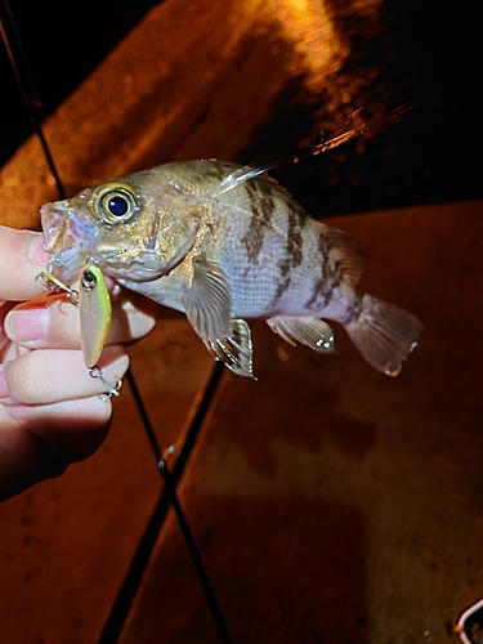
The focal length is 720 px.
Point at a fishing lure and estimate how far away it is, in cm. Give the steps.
Position in the image: (88, 316)
Endpoints: (49, 264), (111, 397)
Apparent span = sqrt((111 - 49)^2 + (397 - 264)^2) = 147 px
Real span: about 4.1 cm
Distance = focal length * real span / apparent span = 720 * 4.1 / 147 = 20.1 cm
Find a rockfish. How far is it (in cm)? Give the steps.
Position in the image: (227, 259)
Endpoints: (44, 205), (420, 329)
Apparent span = sqrt((420 - 44)^2 + (329 - 205)^2) = 396 px
Real span: about 12.2 cm
Distance = focal length * real span / apparent span = 720 * 12.2 / 396 = 22.2 cm
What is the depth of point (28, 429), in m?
0.257
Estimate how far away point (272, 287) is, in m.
0.236
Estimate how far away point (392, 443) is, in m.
0.321
